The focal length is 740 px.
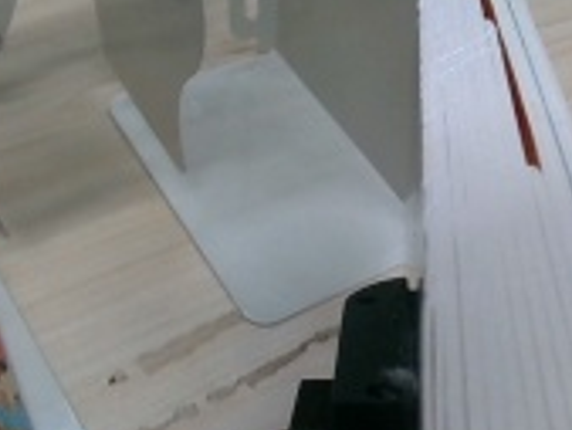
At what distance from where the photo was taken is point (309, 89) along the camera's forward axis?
14.00 inches

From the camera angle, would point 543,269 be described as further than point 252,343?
No

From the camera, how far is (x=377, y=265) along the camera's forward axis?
290 mm

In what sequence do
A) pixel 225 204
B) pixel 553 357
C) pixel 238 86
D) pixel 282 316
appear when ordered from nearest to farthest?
pixel 553 357
pixel 282 316
pixel 225 204
pixel 238 86

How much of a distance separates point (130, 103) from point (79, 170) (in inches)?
1.73

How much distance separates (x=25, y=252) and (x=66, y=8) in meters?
0.15

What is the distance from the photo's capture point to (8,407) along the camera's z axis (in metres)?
0.24

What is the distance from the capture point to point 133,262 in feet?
0.94

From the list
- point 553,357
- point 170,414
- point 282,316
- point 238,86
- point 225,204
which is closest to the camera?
point 553,357

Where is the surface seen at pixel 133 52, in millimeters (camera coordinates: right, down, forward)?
(-55, -59, 291)

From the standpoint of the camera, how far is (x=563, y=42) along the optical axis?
39.5 cm

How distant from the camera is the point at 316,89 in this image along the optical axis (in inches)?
13.73

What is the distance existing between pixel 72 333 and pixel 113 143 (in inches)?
3.67

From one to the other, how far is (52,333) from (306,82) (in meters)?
0.16

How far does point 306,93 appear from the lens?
355 millimetres

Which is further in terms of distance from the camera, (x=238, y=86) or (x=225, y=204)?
(x=238, y=86)

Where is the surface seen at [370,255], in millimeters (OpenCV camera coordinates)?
(35, 16, 293)

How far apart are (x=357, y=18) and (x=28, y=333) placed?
0.17 m

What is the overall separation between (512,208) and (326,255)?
0.22m

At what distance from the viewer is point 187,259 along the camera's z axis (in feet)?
0.95

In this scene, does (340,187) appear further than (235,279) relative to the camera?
Yes

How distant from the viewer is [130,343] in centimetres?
26.5

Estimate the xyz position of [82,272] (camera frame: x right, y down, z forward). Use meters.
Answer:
(-0.074, 0.022, 0.284)
